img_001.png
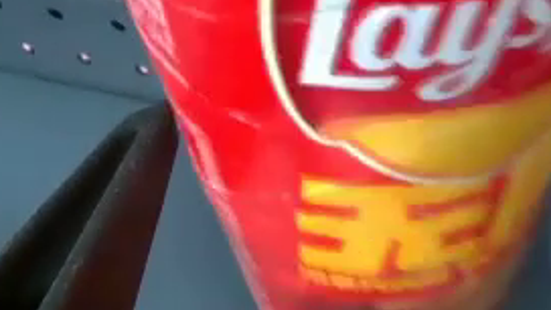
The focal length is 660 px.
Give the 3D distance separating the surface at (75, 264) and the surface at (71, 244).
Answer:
Roughly 0.7 centimeters
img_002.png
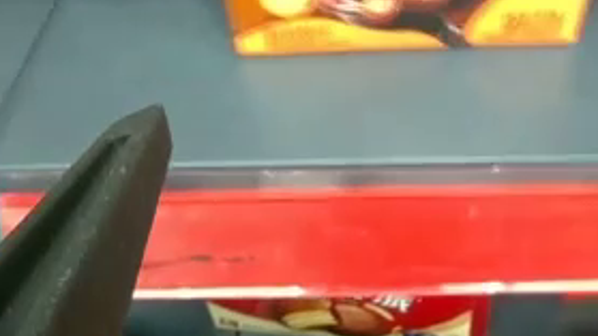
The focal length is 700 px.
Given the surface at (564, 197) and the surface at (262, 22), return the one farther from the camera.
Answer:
The surface at (262, 22)
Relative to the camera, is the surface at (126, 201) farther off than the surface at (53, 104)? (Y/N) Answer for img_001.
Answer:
N
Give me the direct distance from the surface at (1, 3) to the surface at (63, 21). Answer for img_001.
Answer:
Roughly 2.6 centimeters
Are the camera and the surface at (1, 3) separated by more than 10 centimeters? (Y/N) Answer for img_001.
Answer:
Y
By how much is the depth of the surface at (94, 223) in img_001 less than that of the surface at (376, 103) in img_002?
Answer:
15.4 centimeters
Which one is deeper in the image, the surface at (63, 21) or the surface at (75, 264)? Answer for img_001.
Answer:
The surface at (63, 21)
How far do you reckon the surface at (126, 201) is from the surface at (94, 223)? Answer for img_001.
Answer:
Roughly 0.8 centimeters
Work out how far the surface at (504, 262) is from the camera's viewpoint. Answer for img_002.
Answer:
Roughly 23.4 centimeters
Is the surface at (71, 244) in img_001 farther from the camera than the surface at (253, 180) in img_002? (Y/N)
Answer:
N
